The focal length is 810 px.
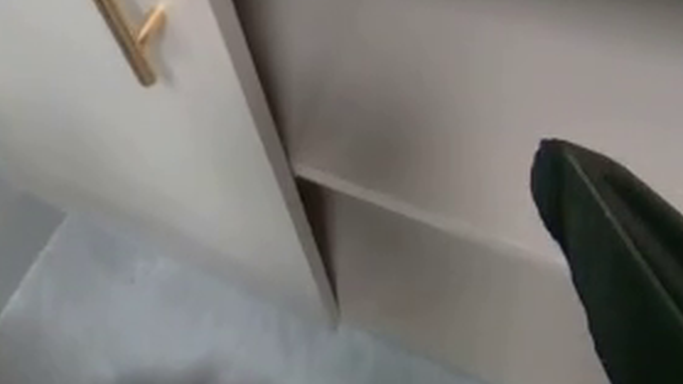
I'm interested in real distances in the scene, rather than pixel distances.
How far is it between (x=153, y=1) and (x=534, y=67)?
30.5 centimetres

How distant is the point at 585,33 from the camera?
2.004 feet

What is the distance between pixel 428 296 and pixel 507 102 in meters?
0.269

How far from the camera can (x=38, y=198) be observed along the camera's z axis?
954mm

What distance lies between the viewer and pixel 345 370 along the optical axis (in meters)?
0.915

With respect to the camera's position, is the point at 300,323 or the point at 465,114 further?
the point at 300,323

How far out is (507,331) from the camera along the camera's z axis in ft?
2.598

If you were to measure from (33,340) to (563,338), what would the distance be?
63.5 centimetres

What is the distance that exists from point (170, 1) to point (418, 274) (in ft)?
1.562

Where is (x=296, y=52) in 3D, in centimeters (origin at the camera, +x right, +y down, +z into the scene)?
(-3.7, -10.8, 63.0)

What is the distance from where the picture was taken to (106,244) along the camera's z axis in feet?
3.362

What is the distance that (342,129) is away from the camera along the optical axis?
1.972 ft

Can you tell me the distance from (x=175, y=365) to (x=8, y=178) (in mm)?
299

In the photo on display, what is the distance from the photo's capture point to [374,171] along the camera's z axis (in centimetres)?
58.1

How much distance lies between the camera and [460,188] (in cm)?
56.5

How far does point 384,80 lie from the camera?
0.614 meters

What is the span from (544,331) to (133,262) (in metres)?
0.501

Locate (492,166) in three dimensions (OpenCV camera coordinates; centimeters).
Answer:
(9.7, -1.7, 57.0)

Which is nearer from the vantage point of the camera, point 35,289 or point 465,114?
point 465,114

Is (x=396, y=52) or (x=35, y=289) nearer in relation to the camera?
(x=396, y=52)

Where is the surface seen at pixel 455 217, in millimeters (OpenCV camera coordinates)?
(72, 17, 554)
